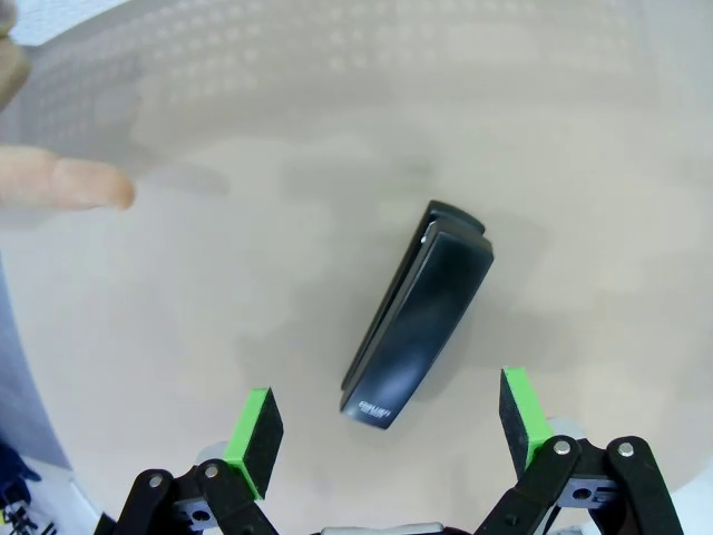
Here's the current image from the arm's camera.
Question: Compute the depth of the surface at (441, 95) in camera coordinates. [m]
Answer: Looks like 0.196 meters.

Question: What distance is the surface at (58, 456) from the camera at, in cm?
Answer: Maybe 152.7 centimeters.

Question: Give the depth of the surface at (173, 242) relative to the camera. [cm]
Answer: Maybe 22.5 centimeters.

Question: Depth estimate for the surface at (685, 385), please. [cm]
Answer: The depth is 22.4 centimeters.

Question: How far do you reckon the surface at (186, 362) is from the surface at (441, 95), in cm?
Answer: It's about 22.3 centimeters.

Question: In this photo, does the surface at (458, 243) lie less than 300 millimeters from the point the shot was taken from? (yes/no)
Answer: yes

